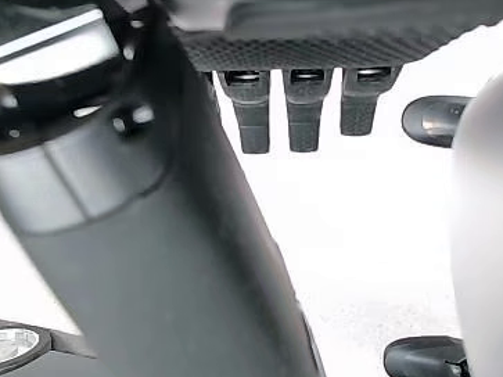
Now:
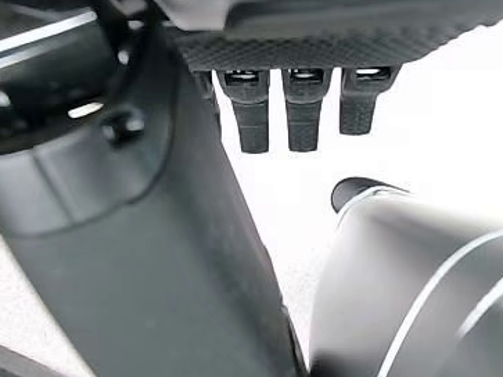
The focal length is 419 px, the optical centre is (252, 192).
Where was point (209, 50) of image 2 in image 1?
on the gripper
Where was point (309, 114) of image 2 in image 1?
on the gripper
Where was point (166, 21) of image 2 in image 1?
on the gripper
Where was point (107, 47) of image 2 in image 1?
on the gripper
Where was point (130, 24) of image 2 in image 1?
on the gripper
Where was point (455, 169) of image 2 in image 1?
out of view
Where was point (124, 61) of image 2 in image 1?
on the gripper
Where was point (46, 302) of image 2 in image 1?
on the gripper
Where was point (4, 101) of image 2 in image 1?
on the gripper
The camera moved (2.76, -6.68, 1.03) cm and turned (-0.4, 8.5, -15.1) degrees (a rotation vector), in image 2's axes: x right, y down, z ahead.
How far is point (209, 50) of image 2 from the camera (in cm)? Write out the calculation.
Match in image 1: it moves with the camera, so can't triangulate
Estimated depth ≈ 8.5 cm
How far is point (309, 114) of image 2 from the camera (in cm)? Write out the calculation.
Match in image 1: it moves with the camera, so can't triangulate
Estimated depth ≈ 14.5 cm
